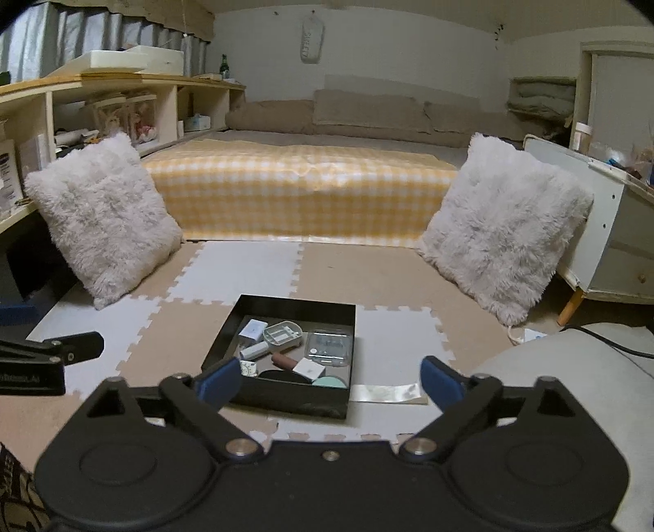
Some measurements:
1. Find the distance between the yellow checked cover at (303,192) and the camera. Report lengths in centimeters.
Around 73 cm.
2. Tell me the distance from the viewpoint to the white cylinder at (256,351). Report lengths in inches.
Around 18 in.
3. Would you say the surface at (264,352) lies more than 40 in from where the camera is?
No.
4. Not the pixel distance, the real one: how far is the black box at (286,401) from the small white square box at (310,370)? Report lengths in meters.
Around 0.07 m.
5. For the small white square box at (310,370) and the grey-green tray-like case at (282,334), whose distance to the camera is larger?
The grey-green tray-like case.
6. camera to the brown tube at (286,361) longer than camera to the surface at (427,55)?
No.
